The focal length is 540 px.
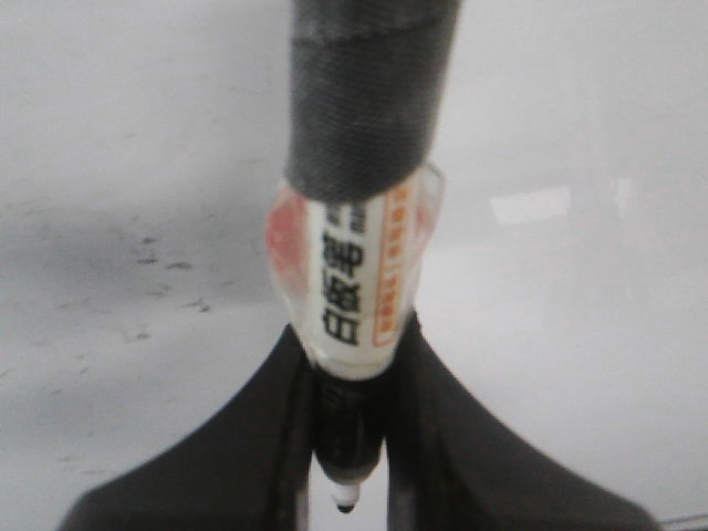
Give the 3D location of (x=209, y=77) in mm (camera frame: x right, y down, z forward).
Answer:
(-31, -35, 117)

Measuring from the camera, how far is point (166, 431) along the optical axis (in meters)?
0.20

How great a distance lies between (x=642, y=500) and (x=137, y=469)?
0.986 feet

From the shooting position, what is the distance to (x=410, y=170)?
0.261 feet

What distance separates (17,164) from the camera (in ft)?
0.41

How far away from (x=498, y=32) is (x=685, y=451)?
0.767 ft

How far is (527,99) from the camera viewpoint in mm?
128

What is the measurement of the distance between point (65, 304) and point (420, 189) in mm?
106

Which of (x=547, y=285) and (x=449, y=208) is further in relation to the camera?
(x=547, y=285)

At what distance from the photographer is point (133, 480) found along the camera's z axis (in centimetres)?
6.3

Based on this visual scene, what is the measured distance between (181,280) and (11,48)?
0.07m

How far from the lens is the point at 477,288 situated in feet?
0.56

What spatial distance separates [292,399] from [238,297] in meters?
0.08

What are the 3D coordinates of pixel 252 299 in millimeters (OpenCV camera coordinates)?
(-31, 18, 163)

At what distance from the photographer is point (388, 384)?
102 mm

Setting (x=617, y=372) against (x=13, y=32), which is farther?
(x=617, y=372)

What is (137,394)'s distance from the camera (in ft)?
0.62

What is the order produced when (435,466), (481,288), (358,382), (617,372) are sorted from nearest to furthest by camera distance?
(435,466) → (358,382) → (481,288) → (617,372)

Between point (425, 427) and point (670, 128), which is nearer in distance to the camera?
point (425, 427)

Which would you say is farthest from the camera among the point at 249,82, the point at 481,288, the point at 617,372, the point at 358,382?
the point at 617,372

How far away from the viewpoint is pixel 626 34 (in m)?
0.12

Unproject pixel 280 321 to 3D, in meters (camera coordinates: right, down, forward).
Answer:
(-0.023, 0.025, 0.170)
